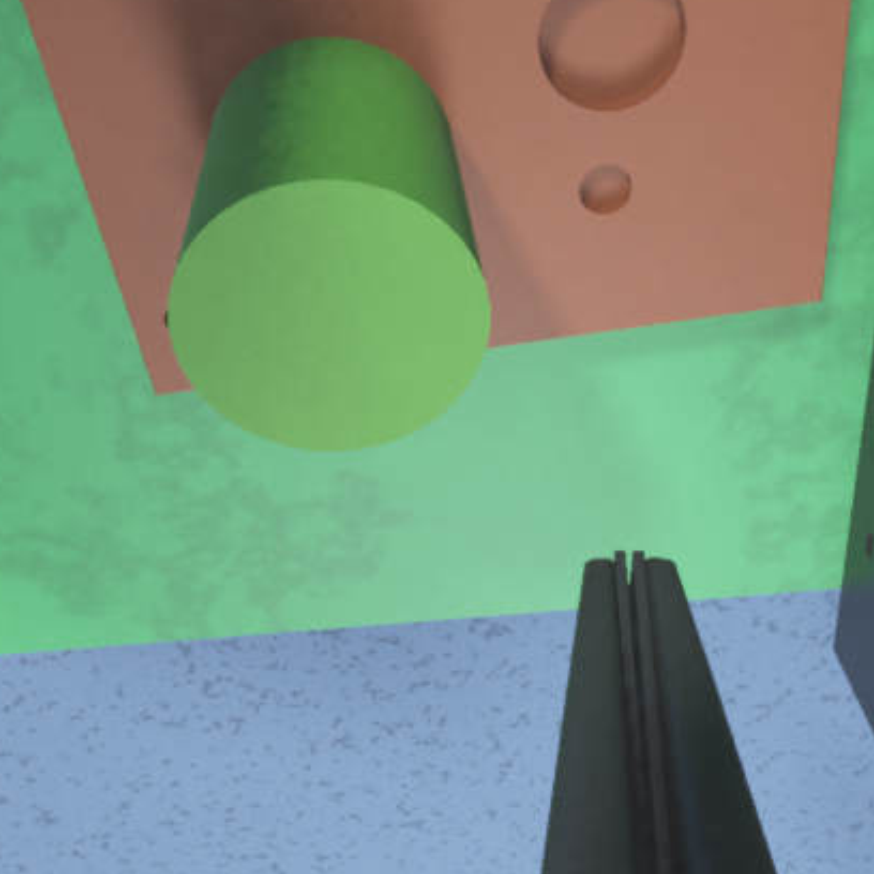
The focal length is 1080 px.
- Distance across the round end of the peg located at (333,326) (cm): 5 centimetres
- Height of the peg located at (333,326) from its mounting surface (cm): 7 centimetres
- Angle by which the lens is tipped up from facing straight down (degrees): 38°
